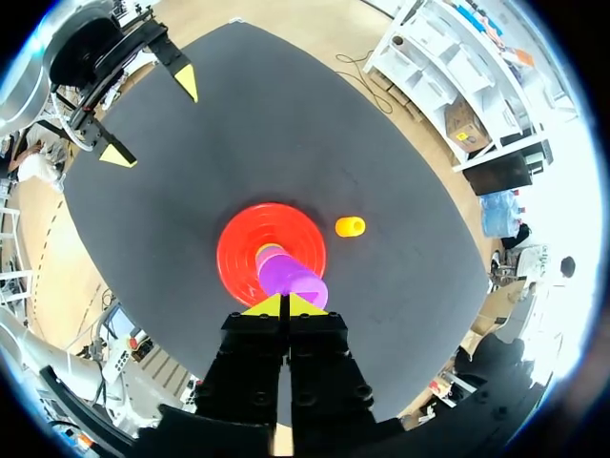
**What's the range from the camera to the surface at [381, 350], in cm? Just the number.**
33.6

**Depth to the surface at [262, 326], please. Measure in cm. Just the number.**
8.7

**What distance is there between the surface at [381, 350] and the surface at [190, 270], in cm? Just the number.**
41.0

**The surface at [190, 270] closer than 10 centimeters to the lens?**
no

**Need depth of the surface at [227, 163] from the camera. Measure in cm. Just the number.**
31.6

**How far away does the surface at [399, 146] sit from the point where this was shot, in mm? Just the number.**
366

